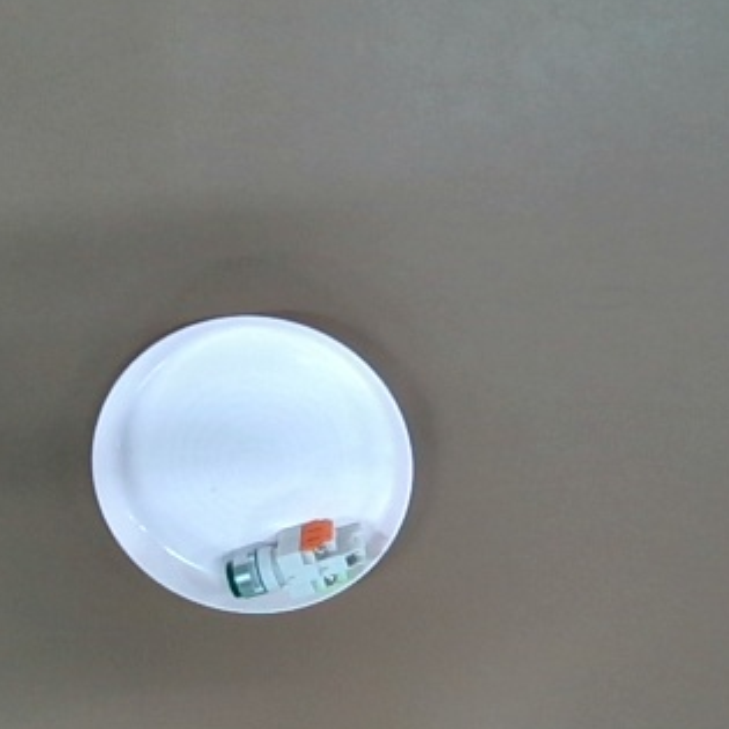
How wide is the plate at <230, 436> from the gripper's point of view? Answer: 0.185 metres.
